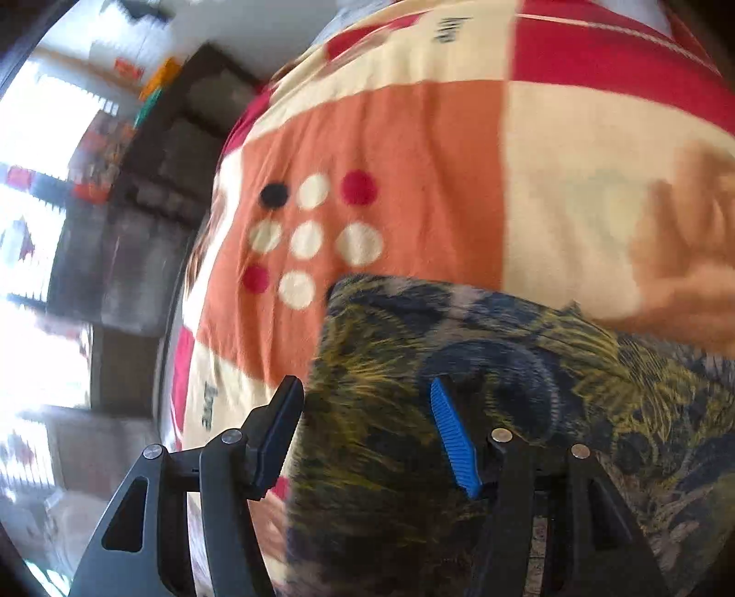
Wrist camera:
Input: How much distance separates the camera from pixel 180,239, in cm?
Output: Around 158.0 centimetres.
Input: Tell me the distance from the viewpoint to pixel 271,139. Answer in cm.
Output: Roughly 27.8 centimetres.
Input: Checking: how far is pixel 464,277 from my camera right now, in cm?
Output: Pixel 464,277 sits about 14.7 centimetres away.
